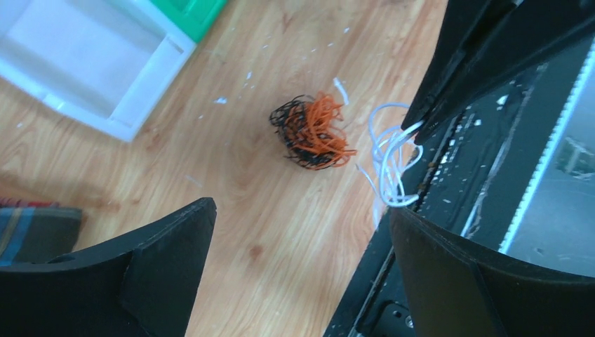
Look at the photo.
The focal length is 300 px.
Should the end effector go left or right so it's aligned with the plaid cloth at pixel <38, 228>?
Left.
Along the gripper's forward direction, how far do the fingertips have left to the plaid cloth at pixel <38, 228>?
~0.033 m.
